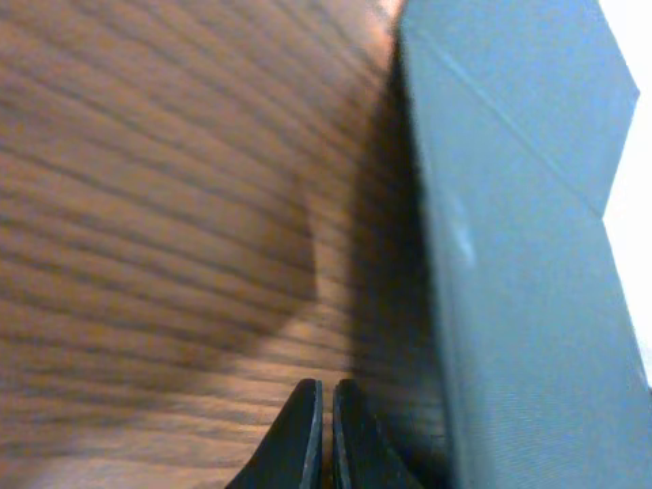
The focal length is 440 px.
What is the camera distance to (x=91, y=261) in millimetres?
81

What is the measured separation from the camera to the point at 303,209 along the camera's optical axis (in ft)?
0.37

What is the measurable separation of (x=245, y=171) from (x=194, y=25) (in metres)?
0.03

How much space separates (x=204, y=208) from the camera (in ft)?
0.31

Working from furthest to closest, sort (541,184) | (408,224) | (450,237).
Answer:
(541,184) > (408,224) > (450,237)

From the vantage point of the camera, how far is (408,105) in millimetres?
131

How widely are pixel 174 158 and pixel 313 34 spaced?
4.5 centimetres

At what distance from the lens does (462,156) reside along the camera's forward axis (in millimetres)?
125

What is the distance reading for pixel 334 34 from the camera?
0.354 ft

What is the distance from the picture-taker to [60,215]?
0.08 metres

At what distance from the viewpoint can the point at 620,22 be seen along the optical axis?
0.22m

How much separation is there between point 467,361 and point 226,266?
0.06m

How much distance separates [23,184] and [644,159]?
34.6 cm

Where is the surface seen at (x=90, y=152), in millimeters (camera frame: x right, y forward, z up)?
(-42, 77, 16)

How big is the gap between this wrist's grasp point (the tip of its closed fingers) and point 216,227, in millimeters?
44

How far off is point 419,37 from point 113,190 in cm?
9.5

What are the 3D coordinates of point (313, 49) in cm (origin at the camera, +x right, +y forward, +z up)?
(-0.3, 10.4, 4.6)

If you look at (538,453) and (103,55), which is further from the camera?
(538,453)

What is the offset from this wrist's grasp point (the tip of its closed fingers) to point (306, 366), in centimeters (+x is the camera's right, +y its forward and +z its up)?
(-0.4, 2.8, 0.0)

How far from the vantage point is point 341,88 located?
113 millimetres

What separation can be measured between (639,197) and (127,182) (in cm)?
33.2

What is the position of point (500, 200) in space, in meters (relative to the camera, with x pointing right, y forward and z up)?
(0.055, 0.138, 0.014)

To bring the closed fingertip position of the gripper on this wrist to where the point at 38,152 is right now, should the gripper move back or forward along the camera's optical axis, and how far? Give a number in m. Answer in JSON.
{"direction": "back", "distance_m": 0.023}

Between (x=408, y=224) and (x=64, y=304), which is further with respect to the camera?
(x=408, y=224)

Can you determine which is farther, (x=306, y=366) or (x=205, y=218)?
(x=306, y=366)

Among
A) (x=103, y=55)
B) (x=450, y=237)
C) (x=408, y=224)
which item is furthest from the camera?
(x=408, y=224)

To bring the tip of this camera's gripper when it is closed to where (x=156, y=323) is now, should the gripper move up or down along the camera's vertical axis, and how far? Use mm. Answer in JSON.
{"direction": "up", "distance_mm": 17}
